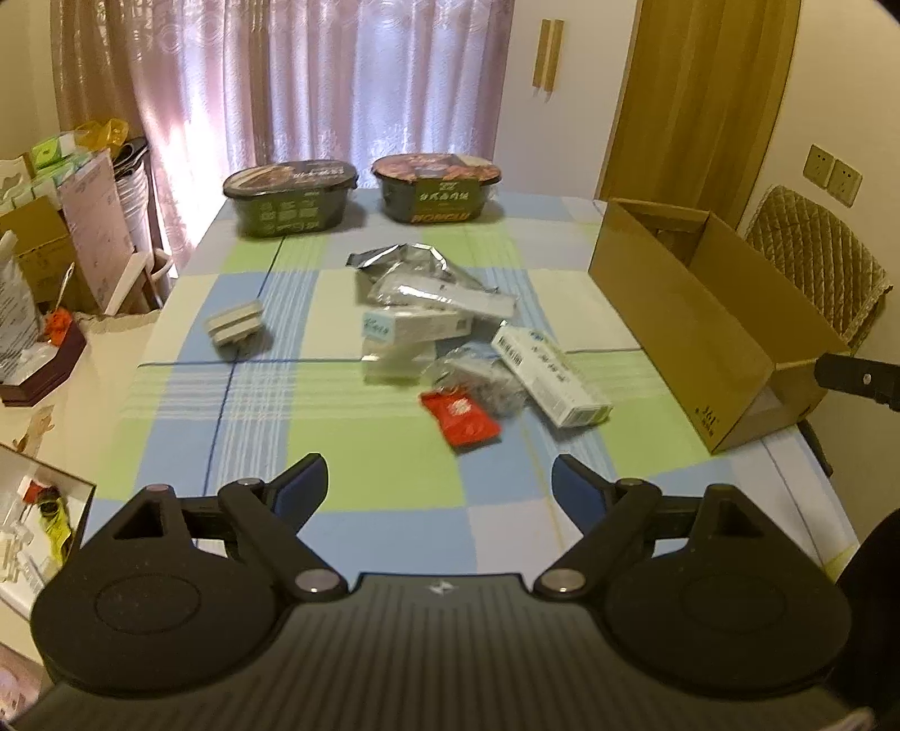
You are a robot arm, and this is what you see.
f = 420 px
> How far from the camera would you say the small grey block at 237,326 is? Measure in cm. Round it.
Depth: 39 centimeters.
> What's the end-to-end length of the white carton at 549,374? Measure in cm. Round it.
Estimated 13 centimeters.
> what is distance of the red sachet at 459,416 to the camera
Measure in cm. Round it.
Close to 37 centimeters.
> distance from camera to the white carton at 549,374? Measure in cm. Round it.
Estimated at 37 centimeters.
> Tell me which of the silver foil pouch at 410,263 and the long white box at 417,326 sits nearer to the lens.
That's the long white box.
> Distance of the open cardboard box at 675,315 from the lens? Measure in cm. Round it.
That's 41 centimeters.
